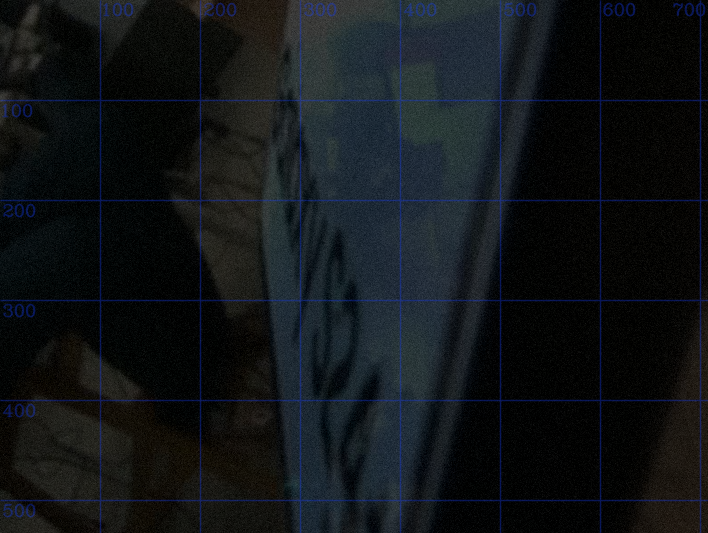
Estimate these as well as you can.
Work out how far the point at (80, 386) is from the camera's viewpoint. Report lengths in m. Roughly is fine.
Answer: around 2.3 metres
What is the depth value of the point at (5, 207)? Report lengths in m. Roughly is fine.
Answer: around 2.1 metres
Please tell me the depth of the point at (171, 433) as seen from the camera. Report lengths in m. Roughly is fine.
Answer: around 2.3 metres
